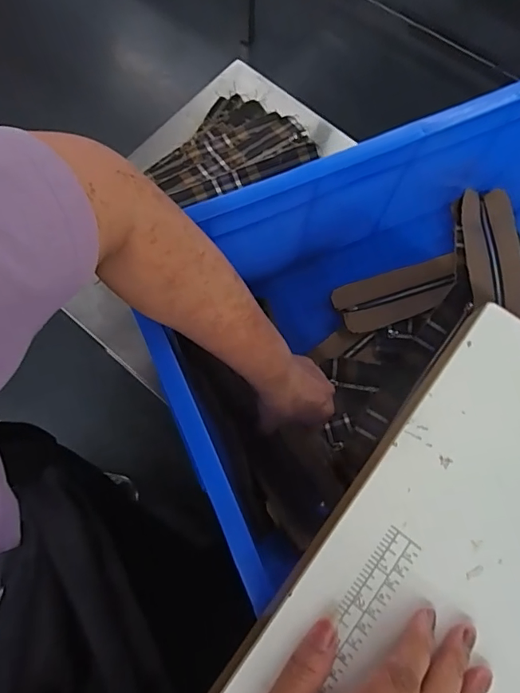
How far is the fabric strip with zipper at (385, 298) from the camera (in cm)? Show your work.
Edges: (332, 305), (455, 268)
Physical size ≈ 16.9 cm
Size in pixels = √((455 − 332)² + (305 − 268)²) = 128 px
Focal length ≈ 460 px
Distance = focal length × physical size / size in pixels = 460 × 16.9 / 128 = 60.7 cm
